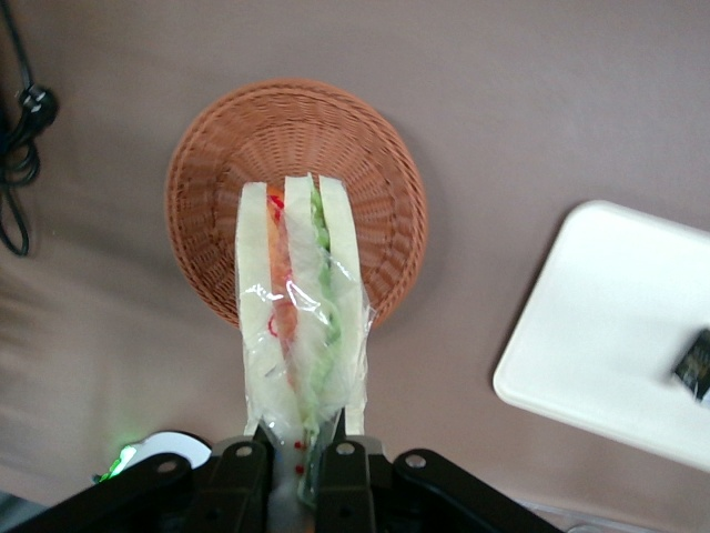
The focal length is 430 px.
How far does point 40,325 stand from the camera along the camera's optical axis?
632 mm

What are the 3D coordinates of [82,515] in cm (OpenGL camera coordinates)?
(-5.7, -5.1, -8.9)

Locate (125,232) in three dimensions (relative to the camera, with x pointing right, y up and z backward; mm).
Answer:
(-306, 52, -564)

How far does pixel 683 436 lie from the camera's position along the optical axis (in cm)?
53.6

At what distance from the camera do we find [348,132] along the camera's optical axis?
1.540ft

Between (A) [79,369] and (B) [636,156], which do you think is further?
(A) [79,369]

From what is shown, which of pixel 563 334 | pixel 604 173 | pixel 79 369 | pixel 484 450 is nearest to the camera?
pixel 604 173

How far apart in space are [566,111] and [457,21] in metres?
0.145

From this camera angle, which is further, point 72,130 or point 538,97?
point 72,130

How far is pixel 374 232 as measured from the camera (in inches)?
19.70

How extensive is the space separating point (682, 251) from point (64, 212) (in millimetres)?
754

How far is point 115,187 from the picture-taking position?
21.47 inches

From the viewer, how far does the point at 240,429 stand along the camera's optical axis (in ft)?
2.089

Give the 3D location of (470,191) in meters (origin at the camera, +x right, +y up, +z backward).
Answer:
(0.127, 0.091, -0.484)

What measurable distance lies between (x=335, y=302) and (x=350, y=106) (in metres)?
0.329

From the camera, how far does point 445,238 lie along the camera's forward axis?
505mm

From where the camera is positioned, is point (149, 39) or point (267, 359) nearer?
point (267, 359)

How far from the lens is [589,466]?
571mm

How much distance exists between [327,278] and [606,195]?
16.99 inches

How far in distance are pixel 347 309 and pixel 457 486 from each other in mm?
65

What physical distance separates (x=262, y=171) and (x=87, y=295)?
1.075 feet

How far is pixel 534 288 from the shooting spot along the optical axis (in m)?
0.505

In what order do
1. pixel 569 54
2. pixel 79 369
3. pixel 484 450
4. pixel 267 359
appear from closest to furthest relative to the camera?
pixel 267 359 < pixel 569 54 < pixel 484 450 < pixel 79 369
